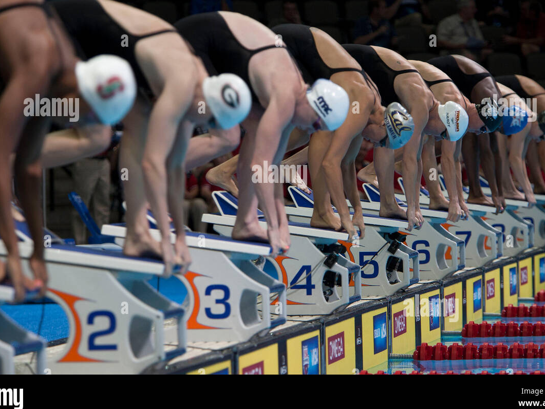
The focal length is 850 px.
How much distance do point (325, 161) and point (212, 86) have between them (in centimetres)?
204

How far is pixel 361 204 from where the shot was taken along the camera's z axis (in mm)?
7154

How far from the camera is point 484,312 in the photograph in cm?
763

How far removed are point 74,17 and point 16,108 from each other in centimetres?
86

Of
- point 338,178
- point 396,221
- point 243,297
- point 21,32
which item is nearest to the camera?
point 21,32

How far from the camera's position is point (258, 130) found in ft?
13.9

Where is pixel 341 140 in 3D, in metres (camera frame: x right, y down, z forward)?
(0.44, -0.41, 5.40)

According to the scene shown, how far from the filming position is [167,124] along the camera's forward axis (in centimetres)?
336

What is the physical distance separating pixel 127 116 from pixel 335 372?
6.71 ft

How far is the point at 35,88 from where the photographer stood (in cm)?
290

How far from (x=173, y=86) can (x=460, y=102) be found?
441 centimetres

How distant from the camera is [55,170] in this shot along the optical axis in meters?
11.1

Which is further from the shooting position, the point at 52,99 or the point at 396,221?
the point at 396,221

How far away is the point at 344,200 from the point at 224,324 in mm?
1478

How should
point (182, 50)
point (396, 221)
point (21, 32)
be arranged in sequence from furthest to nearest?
point (396, 221) → point (182, 50) → point (21, 32)

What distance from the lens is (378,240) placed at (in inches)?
244

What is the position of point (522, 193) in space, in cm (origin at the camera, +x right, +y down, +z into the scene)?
(277, -12, 934)

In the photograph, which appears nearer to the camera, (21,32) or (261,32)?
(21,32)

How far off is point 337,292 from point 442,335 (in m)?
1.83

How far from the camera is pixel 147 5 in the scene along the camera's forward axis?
478 inches

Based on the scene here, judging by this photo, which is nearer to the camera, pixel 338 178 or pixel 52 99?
pixel 52 99

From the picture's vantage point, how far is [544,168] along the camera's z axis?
10.3 meters

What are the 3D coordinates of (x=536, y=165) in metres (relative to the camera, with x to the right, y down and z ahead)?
(3.25, -0.48, 10.39)
